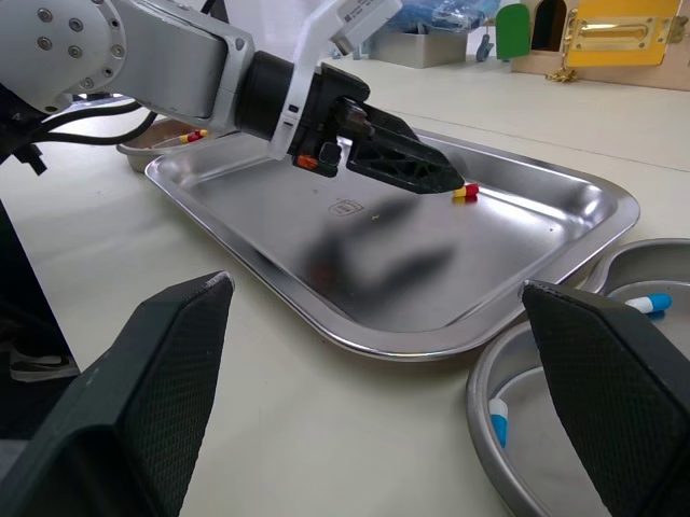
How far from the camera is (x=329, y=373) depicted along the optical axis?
0.595ft

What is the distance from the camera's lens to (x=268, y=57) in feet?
0.755

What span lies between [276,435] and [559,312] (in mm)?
115

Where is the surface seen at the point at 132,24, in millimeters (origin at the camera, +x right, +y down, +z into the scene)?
(-102, -114, 203)

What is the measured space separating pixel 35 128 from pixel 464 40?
0.701 meters

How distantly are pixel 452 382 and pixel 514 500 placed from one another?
0.066m

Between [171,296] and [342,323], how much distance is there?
10.6cm

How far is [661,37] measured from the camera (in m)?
0.488

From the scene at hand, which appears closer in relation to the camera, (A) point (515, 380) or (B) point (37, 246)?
(A) point (515, 380)

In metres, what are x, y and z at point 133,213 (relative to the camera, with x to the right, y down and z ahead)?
(-0.164, -0.035, 0.330)

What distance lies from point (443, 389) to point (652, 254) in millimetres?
130

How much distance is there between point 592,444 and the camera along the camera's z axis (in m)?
0.075

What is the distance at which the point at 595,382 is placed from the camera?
0.074m

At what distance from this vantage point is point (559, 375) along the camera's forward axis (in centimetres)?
8.7

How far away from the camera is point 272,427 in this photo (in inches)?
6.37

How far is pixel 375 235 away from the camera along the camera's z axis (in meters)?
0.274

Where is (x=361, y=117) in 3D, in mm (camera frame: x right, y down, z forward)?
(11, -80, 238)

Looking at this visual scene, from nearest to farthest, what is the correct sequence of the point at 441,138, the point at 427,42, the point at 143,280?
the point at 143,280
the point at 441,138
the point at 427,42

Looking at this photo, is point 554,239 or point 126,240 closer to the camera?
point 554,239

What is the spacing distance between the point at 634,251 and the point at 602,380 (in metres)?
0.161

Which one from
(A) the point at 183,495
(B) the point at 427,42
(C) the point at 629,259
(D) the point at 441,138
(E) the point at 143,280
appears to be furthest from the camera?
(B) the point at 427,42

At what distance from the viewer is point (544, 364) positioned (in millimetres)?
95

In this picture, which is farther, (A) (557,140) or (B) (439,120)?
(B) (439,120)
